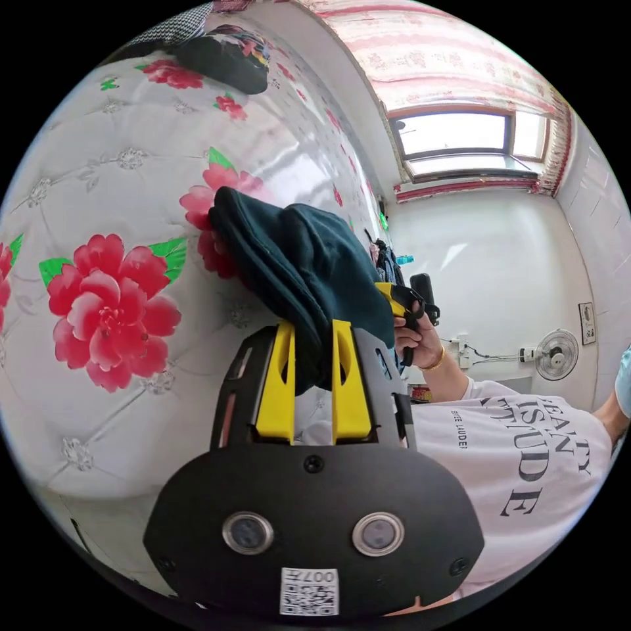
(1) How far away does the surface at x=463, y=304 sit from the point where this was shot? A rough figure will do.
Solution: about 140 cm
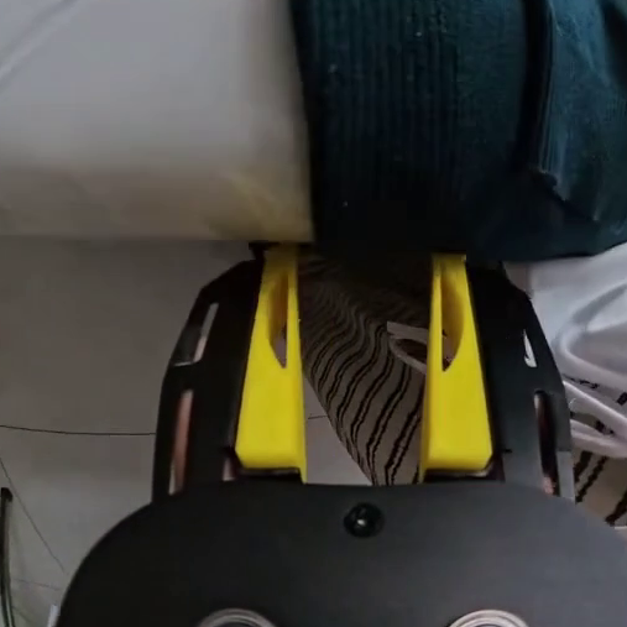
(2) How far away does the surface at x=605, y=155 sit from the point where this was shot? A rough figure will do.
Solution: about 10 cm
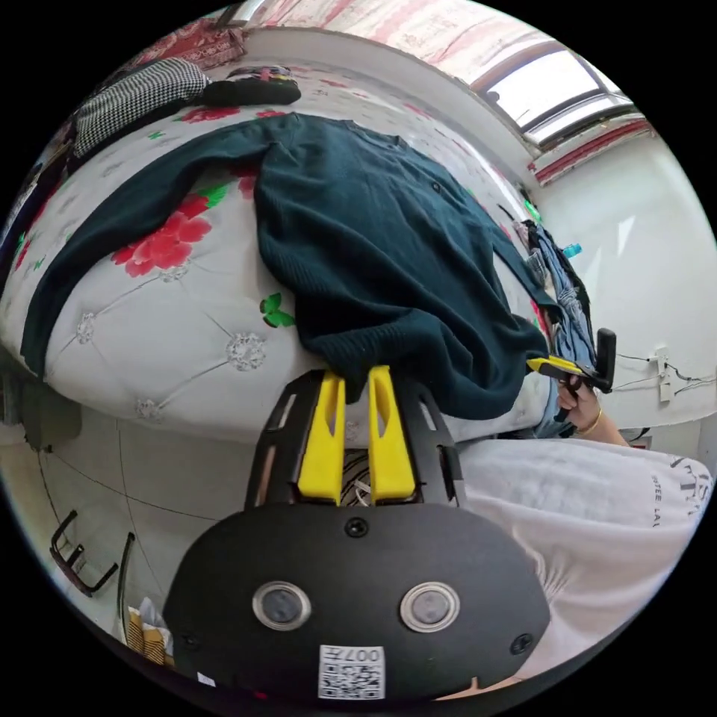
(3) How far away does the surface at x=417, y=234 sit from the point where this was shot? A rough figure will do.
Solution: about 26 cm
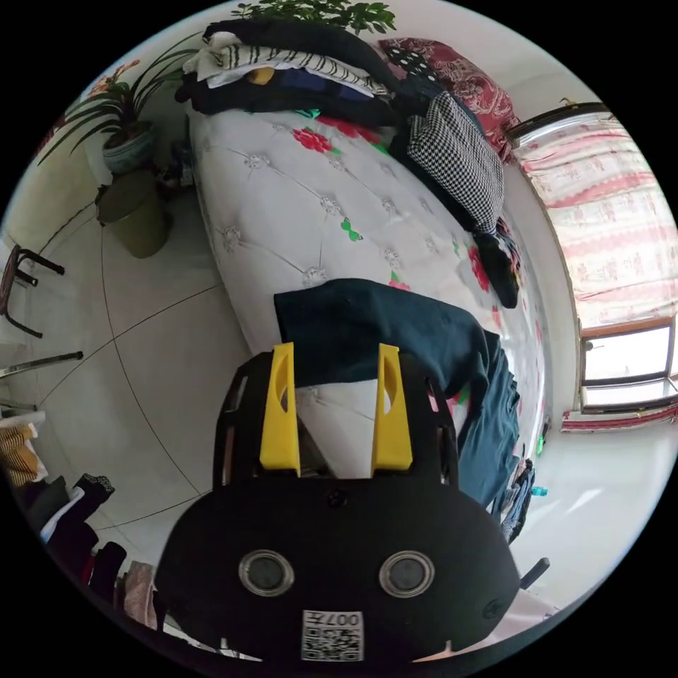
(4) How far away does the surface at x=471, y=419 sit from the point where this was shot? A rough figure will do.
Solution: about 35 cm
